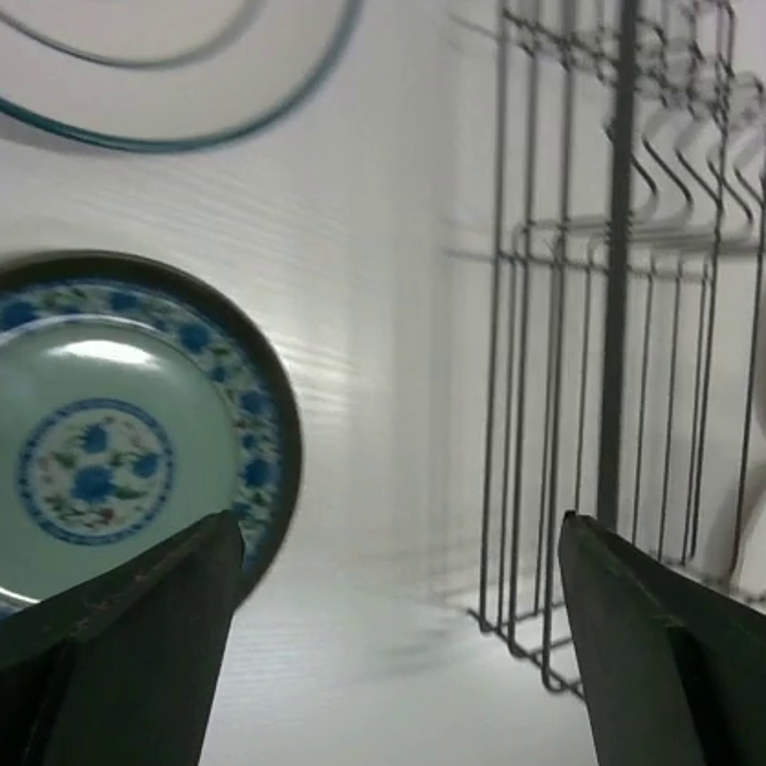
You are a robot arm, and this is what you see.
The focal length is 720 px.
Q1. Are my finger tips less than 30 cm off from the teal plate located at column 81, row 404? True or false?
A1. True.

Q2. Distance, please: fingertips to the pale plate located at column 125, row 74. No need to be exact.
A2. The gap is 20 cm.

